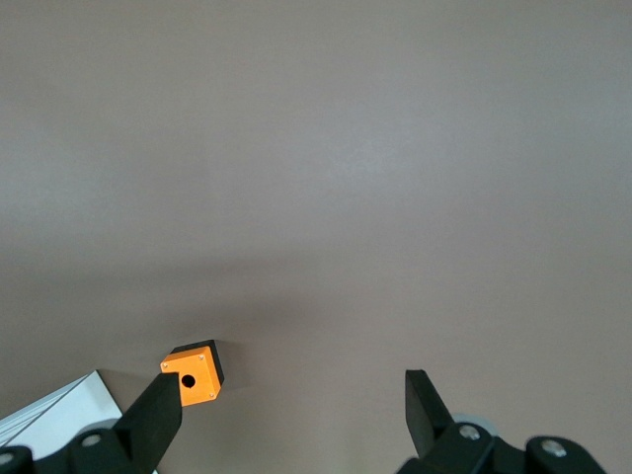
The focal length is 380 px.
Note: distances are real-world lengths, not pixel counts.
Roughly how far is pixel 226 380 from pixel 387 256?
353 mm

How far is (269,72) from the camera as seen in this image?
0.605m

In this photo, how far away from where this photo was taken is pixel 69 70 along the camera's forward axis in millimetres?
599

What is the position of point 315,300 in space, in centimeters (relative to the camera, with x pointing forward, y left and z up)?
(65.0, 0.5, -10.5)

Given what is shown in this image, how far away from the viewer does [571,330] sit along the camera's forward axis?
0.662m

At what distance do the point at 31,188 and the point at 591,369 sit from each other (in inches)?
39.61

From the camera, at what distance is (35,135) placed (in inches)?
24.02

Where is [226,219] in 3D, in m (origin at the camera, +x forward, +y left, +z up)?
(0.631, 0.151, 0.031)

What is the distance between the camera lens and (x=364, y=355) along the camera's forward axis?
0.663 m

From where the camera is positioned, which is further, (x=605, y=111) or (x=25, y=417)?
(x=605, y=111)

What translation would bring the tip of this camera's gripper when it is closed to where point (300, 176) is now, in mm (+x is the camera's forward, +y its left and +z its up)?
(461, 18, 161)

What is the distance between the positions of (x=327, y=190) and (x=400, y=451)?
487 millimetres

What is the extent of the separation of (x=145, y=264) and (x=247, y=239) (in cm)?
17.6

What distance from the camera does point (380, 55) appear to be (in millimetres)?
604

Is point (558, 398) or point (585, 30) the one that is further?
point (558, 398)

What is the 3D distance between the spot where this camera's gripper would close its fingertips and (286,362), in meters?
0.525

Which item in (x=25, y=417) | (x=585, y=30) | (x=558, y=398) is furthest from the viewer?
(x=558, y=398)

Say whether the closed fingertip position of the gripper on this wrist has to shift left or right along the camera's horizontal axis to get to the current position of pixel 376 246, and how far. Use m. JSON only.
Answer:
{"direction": "right", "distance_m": 0.108}

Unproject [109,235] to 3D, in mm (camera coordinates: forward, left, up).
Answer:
(631, 348, 5)

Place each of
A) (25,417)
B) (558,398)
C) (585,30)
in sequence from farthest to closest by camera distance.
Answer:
(558,398)
(585,30)
(25,417)

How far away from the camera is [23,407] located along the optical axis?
65.5 cm

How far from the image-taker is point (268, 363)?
2.174ft

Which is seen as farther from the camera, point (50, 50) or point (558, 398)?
point (558, 398)

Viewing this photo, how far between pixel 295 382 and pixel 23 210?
0.539 metres

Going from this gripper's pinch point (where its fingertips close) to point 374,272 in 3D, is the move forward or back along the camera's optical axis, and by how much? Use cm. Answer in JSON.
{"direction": "forward", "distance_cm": 48.2}

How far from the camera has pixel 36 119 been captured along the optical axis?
1.992ft

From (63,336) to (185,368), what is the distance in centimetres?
23.7
